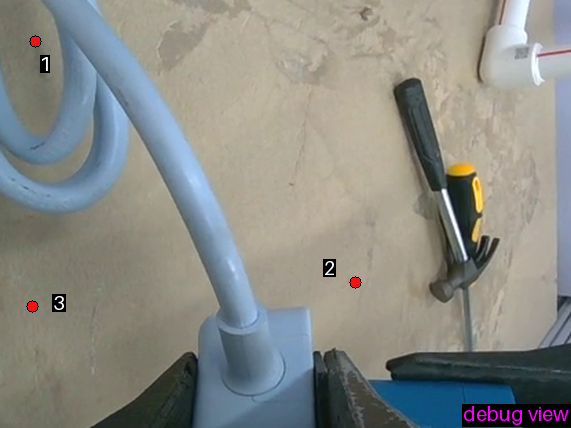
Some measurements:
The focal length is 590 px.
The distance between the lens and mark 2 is 37.1 centimetres.
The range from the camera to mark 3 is 20.7 centimetres.
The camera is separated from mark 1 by 20.7 centimetres.
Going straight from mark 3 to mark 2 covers 21.2 centimetres.
